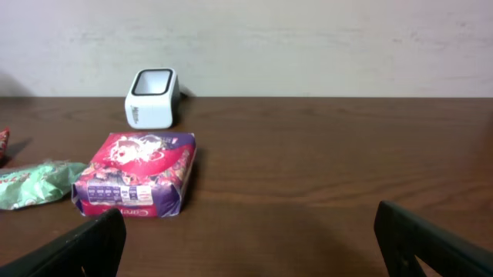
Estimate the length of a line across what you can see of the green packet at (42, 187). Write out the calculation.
Physical size ≈ 5.1 cm
Edge pixels: (39, 164), (45, 202)
Apparent size = √((45 − 39)² + (202 − 164)²) = 38 px
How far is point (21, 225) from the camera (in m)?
0.30
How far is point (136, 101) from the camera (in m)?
0.46
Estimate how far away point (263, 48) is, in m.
0.54
